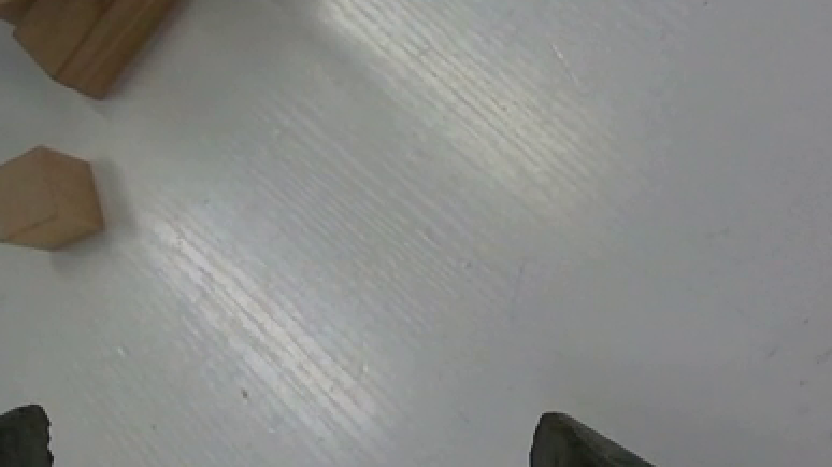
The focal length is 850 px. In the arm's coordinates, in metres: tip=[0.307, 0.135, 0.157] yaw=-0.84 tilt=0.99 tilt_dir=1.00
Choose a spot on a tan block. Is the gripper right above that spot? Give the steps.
Tan block: pixel (46, 201)
Where the gripper would land: (473, 405)
Offset right in the picture ≈ -0.154 m
Offset up in the picture ≈ 0.075 m
Picture right, in the arm's axes = (cos(yaw), sin(yaw)) = (cos(-0.84), sin(-0.84)) = (0.667, -0.745)
Picture up, in the arm's axes = (-sin(yaw), cos(yaw)) = (0.745, 0.667)
Move = offset right × picture right + offset up × picture up = -0.154 × (0.667, -0.745) + 0.075 × (0.745, 0.667) = (-0.047, 0.165) m
New position = tip + move = (0.307, 0.135) + (-0.047, 0.165) = (0.260, 0.300) m
Distance to move = √((-0.047)² + 0.165²) = 0.172 m
Lined up (within 0.02 m)? 0.172 ≥ 0.02, so no
